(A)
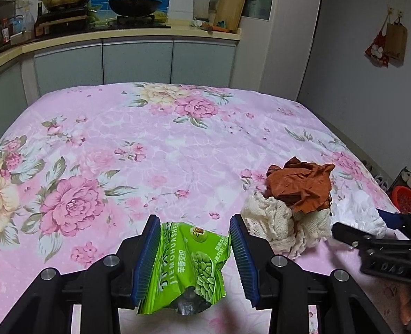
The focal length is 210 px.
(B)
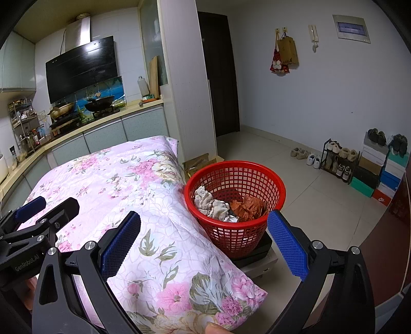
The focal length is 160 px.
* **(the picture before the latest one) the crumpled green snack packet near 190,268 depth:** 0.087 meters.
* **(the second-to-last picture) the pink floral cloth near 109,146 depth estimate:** 0.264 meters.
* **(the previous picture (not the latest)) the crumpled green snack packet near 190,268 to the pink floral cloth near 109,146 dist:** 0.226 meters.
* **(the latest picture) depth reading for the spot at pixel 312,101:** 1.348 meters.
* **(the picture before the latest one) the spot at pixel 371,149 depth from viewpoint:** 1.650 meters.
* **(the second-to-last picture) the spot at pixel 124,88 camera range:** 0.393 meters.
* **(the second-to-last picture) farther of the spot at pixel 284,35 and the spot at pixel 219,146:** The spot at pixel 284,35.
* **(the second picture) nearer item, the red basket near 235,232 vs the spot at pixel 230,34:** The red basket near 235,232.
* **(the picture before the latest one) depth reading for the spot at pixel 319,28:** 1.789 meters.
